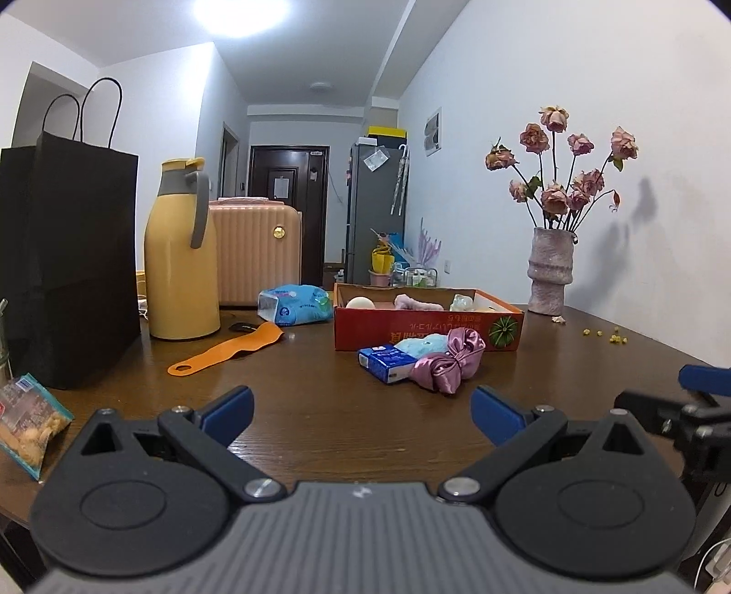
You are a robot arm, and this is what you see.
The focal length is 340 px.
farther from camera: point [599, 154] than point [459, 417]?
yes
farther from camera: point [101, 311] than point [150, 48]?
no
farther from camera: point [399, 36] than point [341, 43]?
no
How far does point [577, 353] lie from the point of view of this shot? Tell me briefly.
56 cm from the camera.
